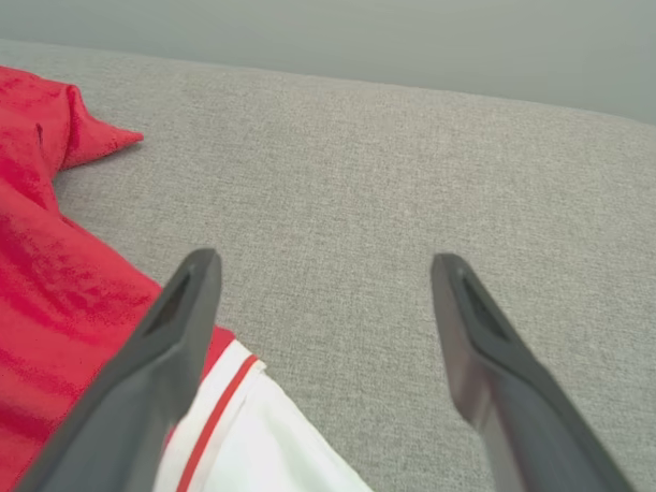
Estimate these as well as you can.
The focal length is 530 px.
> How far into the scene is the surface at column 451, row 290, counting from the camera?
9.7 centimetres
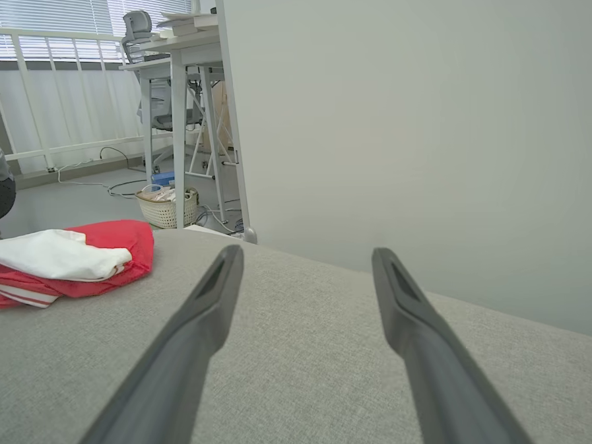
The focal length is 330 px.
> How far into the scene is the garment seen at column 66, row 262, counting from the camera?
37.6 centimetres
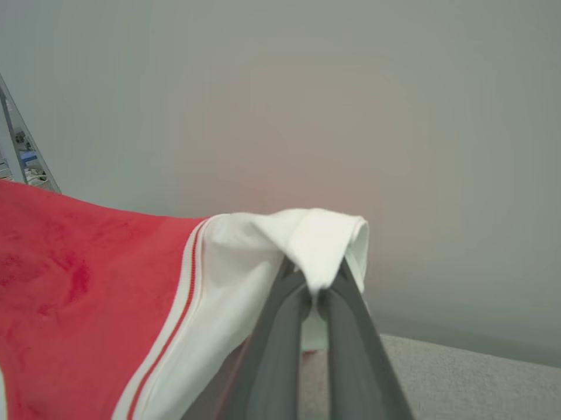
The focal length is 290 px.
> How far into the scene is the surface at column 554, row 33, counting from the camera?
20.5 centimetres
